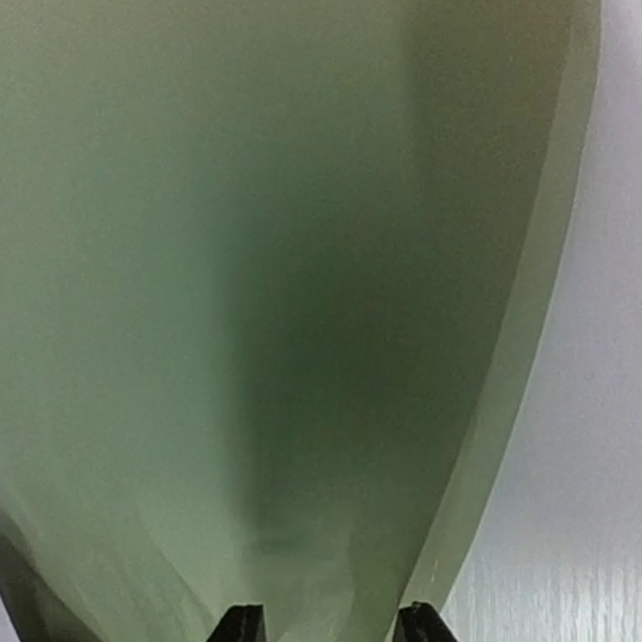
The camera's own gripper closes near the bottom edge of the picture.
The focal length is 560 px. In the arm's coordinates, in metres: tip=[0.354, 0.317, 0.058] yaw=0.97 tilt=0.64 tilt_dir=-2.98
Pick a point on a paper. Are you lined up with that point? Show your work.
Paper: pixel (244, 254)
Spot straight below the gripper: (429, 535)
Error right in the picture ~ -0.055 m
Error up in the picture ~ 0.079 m
Picture right, in the arm's axes = (cos(yaw), sin(yaw)) = (cos(0.97), sin(0.97)) = (0.565, 0.825)
Picture up, in the arm's axes = (-sin(yaw), cos(yaw)) = (-0.825, 0.565)
Move = error right * picture right + error up * picture up = -0.055 * (0.565, 0.825) + 0.079 * (-0.825, 0.565) = (-0.096, -0.001) m
Goal = tip + move = (0.354, 0.317) + (-0.096, -0.001) = (0.258, 0.316) m
Length of the move = sqrt((-0.096)**2 + (-0.001)**2) = 0.096 m
Lined up (within 0.02 m)? 0.096 >= 0.02, so no
